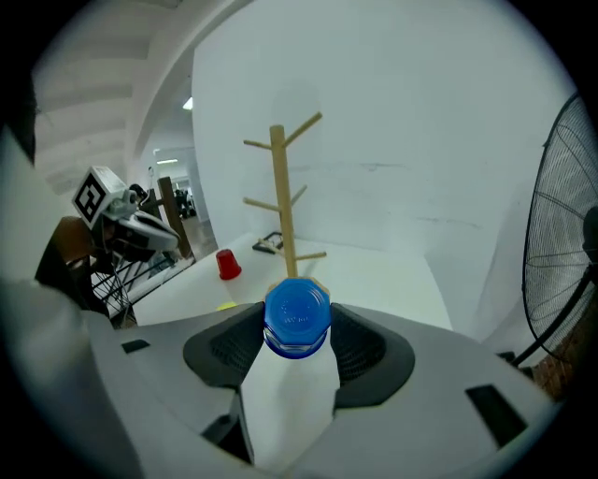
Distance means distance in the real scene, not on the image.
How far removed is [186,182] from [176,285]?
4.927 m

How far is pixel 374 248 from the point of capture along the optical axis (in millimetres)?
479

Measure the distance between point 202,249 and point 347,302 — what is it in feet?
9.436

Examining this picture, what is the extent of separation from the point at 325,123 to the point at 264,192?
0.369m

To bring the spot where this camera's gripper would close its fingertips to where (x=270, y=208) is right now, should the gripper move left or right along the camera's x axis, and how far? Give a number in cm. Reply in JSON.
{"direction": "left", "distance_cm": 3.5}

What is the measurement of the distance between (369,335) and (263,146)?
256 millimetres

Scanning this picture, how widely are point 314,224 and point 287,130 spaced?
1.242ft

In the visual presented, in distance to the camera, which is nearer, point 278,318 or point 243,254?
point 278,318

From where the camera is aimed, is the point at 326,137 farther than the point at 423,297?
Yes

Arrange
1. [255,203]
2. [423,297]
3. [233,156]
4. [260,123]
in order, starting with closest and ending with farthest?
[255,203] → [423,297] → [260,123] → [233,156]

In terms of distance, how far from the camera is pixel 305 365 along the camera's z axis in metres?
0.188

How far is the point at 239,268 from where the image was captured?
1.424ft

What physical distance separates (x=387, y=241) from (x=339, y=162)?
0.319 metres

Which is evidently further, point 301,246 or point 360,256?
point 301,246

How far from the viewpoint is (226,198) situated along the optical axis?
0.738 meters

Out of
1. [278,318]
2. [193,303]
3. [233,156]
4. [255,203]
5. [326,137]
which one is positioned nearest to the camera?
[278,318]

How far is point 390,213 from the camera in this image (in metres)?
0.412

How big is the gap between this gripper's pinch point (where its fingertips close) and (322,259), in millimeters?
368

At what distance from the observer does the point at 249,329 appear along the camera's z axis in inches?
2.90

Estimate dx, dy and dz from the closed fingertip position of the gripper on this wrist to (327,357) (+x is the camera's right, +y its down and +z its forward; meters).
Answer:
(0.056, 0.155, 0.089)

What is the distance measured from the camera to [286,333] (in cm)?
8.0

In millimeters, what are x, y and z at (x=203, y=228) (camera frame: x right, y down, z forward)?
(-2683, -228, 3498)

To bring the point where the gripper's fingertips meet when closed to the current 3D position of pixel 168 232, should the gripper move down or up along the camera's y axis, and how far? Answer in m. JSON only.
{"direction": "up", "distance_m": 0.060}

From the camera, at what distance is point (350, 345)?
69mm

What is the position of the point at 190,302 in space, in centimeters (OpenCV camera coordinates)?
(-30.3, 18.3, 31.3)

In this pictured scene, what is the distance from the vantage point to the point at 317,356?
19.9cm

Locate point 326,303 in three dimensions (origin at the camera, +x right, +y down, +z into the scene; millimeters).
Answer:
(20, 47, 94)
